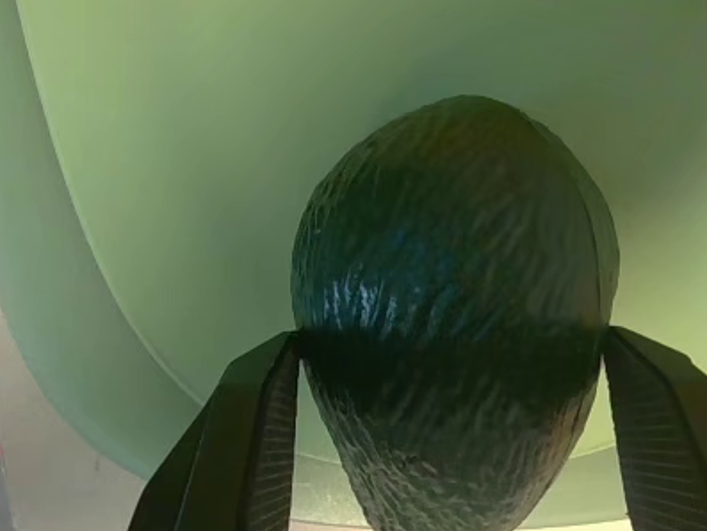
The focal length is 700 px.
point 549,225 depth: 10 cm
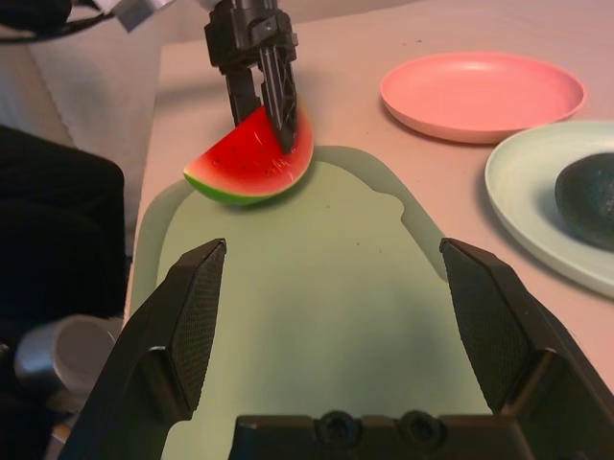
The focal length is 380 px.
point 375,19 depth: 65 cm
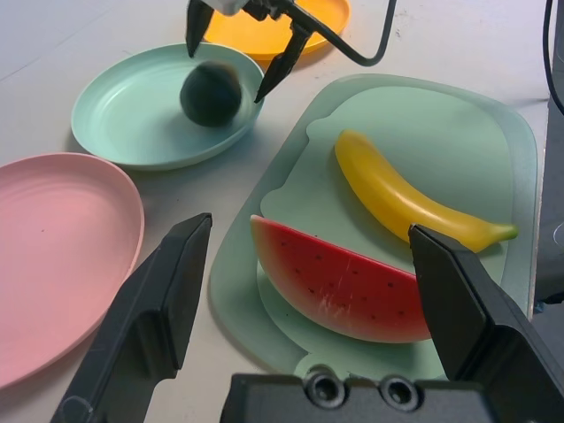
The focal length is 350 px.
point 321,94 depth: 36 cm
